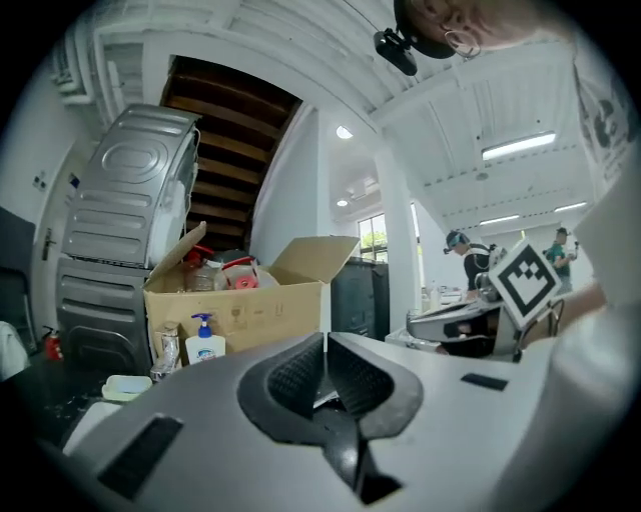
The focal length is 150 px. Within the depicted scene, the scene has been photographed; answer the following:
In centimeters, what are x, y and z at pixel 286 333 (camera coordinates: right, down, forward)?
(-11.0, 24.1, 43.8)

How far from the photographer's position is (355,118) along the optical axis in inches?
44.74

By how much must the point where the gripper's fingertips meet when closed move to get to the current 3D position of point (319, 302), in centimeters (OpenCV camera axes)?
(-1.5, 10.8, 40.8)

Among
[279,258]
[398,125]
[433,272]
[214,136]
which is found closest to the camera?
[279,258]

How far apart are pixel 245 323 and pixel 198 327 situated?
0.123 m

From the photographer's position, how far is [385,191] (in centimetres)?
145.0

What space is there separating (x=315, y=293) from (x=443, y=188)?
3146 millimetres

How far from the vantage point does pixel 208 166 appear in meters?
1.224

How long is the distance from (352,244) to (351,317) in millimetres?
685

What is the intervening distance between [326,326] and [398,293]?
0.811 m

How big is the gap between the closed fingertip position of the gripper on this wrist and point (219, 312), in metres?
0.355

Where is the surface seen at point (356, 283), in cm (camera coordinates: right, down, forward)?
(26.9, 21.2, 116.8)

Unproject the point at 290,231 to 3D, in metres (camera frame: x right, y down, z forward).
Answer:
(-0.240, -0.196, 1.144)

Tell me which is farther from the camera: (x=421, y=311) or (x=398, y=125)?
(x=398, y=125)

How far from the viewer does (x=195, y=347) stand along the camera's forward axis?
0.242 m

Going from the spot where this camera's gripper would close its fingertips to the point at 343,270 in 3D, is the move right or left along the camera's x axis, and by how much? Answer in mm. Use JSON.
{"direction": "right", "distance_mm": 144}

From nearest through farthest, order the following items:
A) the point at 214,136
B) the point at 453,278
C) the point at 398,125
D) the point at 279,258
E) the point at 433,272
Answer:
1. the point at 279,258
2. the point at 214,136
3. the point at 398,125
4. the point at 453,278
5. the point at 433,272

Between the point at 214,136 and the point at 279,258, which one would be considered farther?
the point at 214,136

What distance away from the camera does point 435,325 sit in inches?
5.80

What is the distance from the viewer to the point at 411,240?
122.2cm

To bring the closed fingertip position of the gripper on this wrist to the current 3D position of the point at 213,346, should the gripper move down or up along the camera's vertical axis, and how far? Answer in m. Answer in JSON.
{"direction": "down", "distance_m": 0.149}

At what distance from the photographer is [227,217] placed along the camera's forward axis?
1.729 m

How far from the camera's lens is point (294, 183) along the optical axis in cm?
119.4

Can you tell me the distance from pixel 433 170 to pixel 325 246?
2648 millimetres

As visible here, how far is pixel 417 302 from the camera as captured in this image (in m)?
1.157

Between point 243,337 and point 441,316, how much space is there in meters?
0.441

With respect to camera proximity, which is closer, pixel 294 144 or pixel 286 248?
pixel 286 248
